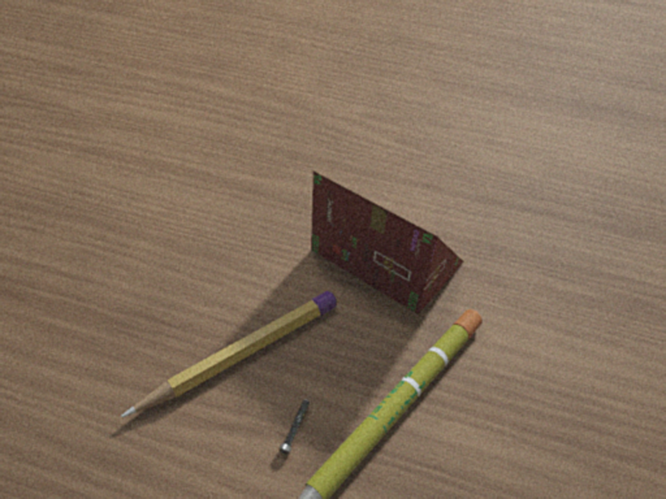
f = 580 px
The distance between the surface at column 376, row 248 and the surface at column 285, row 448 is 9.4 cm.
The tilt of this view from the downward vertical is 44 degrees.
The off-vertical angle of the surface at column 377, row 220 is 0 degrees.
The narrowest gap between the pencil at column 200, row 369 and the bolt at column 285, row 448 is 2.9 cm.
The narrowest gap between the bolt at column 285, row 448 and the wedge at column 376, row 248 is 6.7 cm.
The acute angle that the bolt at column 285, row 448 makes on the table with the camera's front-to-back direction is 17 degrees.
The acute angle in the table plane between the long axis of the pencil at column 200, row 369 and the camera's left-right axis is 37 degrees.
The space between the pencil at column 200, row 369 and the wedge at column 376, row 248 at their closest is 2.0 cm.
